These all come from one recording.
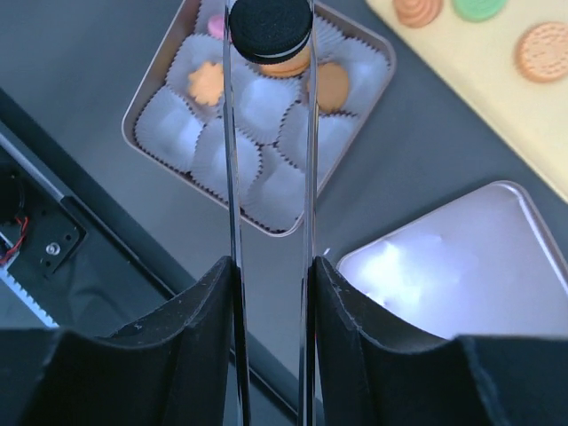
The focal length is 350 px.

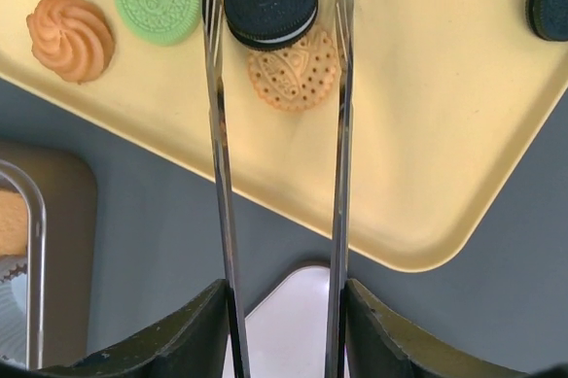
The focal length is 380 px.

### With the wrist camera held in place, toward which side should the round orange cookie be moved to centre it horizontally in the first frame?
left

